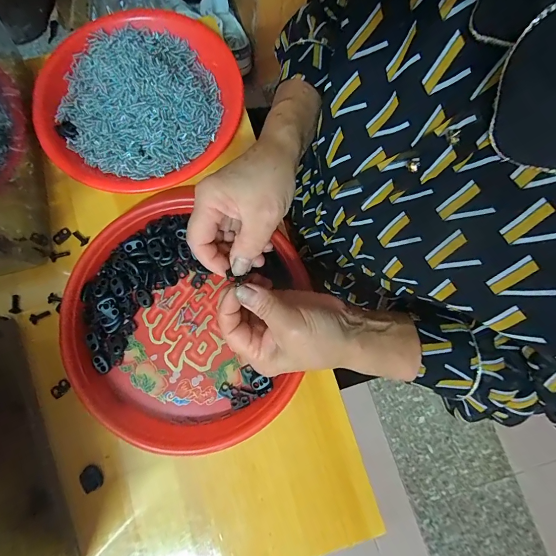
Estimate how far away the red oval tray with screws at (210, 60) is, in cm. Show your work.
Edges: (32, 100), (243, 100)
Actual size ≈ 23.6 cm
Apparent size = 243 - 32 = 211 px
Focal length ≈ 340 px
Depth = focal length * actual size / apparent size = 340 * 23.6 / 211 = 38.0 cm
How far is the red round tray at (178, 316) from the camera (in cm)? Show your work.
Edges: (109, 223), (238, 443)
Actual size ≈ 25.2 cm
Apparent size = sqrt((238 - 109)^2 + (443 - 223)^2) = 255 px
Depth = focal length * actual size / apparent size = 340 * 25.2 / 255 = 33.6 cm
